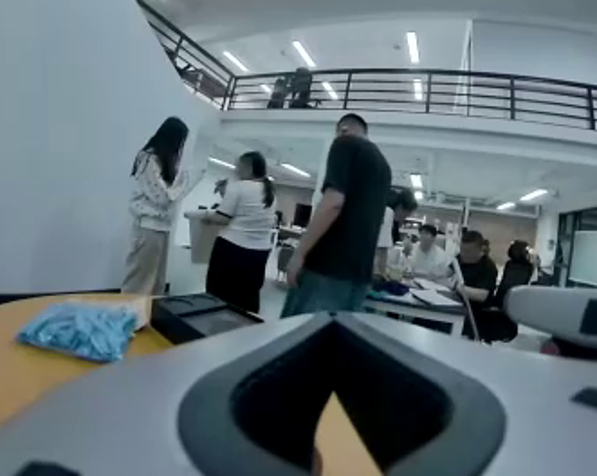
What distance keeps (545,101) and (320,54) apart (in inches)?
212.85

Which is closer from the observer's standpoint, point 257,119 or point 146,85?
point 146,85

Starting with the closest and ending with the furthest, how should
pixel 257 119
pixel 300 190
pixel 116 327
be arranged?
pixel 116 327 → pixel 257 119 → pixel 300 190

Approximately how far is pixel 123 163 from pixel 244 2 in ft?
16.128

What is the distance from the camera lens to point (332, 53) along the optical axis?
5835 mm

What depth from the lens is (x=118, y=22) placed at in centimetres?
157.0

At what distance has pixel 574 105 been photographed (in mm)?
2367

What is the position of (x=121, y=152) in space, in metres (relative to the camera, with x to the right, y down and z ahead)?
(-1.504, -0.652, 2.048)

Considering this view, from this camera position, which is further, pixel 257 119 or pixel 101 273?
pixel 257 119

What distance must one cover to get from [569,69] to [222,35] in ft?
22.066

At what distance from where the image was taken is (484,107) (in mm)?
3015

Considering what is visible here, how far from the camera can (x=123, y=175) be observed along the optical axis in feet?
6.976

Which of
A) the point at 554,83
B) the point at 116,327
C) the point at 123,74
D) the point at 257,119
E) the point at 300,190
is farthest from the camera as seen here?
the point at 300,190

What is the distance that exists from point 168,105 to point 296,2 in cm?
379.1

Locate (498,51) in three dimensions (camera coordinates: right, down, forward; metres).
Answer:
(3.100, -2.819, 2.877)

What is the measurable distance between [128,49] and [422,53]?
241.53 inches

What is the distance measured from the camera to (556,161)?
259.2 centimetres

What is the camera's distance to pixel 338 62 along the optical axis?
20.249ft

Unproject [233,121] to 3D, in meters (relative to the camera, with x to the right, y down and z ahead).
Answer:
(-1.228, -2.064, 4.617)

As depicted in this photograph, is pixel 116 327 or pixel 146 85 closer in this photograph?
pixel 116 327

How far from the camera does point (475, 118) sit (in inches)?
111.15

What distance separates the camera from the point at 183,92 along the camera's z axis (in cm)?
243.8

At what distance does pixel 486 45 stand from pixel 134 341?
16.960 ft
